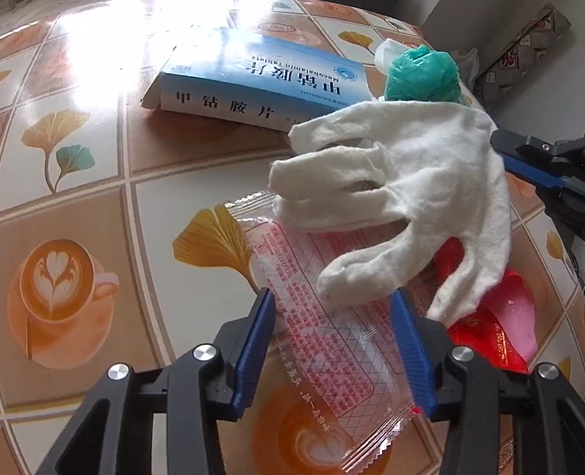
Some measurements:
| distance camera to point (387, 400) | 4.9 in |
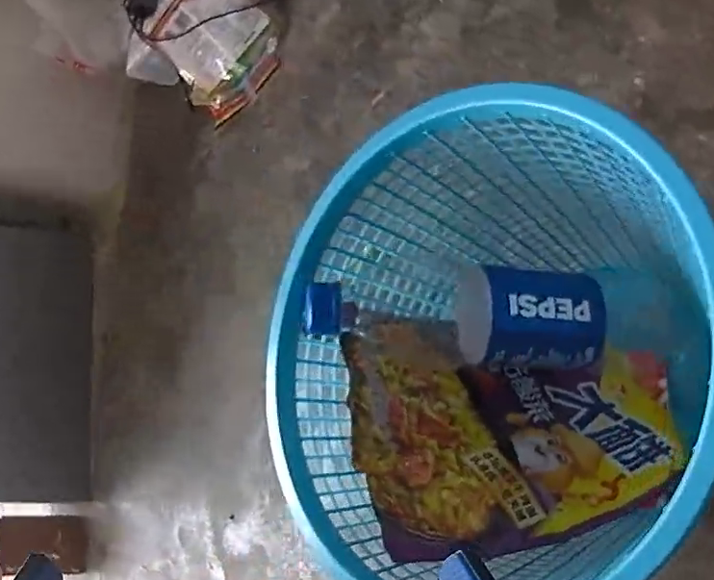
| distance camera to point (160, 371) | 34.6 in |
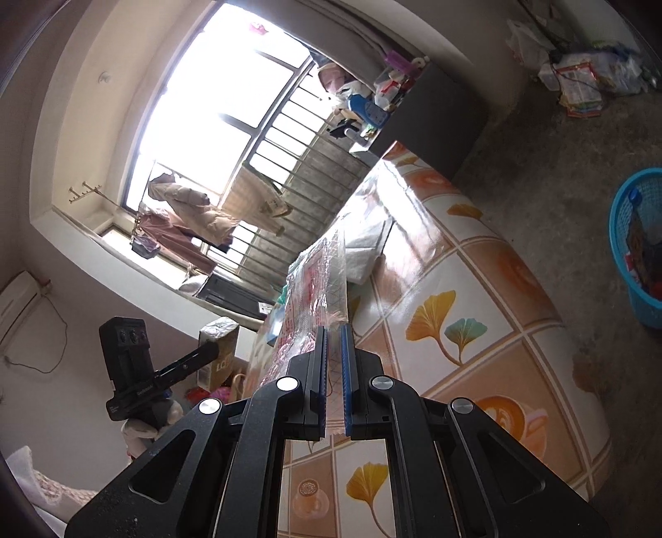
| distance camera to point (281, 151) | 84.6 in |
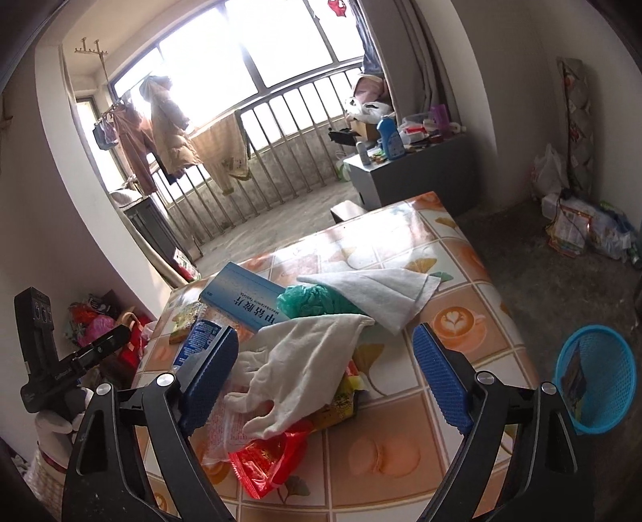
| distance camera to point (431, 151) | 36.6 in |
